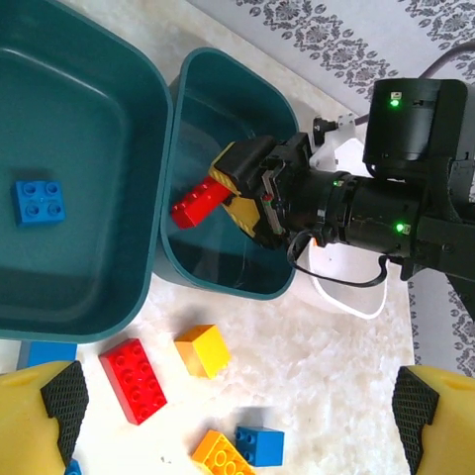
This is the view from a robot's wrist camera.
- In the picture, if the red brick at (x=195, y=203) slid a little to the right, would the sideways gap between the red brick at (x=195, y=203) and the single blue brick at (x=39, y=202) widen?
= yes
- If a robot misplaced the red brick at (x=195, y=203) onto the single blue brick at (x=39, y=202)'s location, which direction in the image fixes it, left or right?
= right
